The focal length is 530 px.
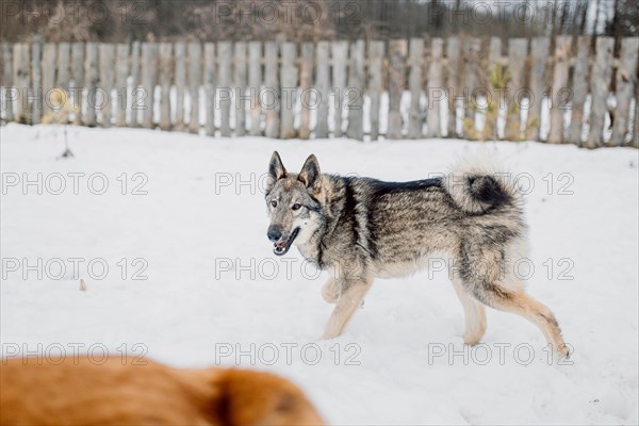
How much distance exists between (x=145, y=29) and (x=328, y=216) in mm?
15423

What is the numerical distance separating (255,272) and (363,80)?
4460mm

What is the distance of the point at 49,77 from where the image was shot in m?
9.72

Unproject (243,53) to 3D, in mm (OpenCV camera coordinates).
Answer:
(-1256, -2625, 8750)

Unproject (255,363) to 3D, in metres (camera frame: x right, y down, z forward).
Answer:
(-0.41, 0.95, 3.35)

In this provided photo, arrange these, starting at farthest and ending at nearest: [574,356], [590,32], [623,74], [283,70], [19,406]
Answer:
1. [590,32]
2. [283,70]
3. [623,74]
4. [574,356]
5. [19,406]

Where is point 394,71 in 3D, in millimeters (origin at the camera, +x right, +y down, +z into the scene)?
(1151, -2163, 8133)

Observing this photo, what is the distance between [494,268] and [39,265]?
369cm

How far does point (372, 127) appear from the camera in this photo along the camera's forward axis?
27.2 feet

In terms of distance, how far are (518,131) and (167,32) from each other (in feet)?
43.2

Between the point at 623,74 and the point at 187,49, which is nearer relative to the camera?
the point at 623,74

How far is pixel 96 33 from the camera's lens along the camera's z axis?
642 inches

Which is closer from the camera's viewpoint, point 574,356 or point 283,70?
point 574,356

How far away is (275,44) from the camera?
8578mm

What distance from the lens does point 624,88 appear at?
7.20 meters

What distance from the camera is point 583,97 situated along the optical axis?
7.40 m

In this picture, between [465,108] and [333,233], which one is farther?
[465,108]

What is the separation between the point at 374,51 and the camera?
8.26 meters

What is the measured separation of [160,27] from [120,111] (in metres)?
9.03

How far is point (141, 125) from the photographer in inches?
367

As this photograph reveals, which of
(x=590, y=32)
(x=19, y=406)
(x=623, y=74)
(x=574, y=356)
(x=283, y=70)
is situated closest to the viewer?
(x=19, y=406)

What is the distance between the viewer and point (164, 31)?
17.0 meters

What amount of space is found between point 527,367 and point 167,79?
298 inches
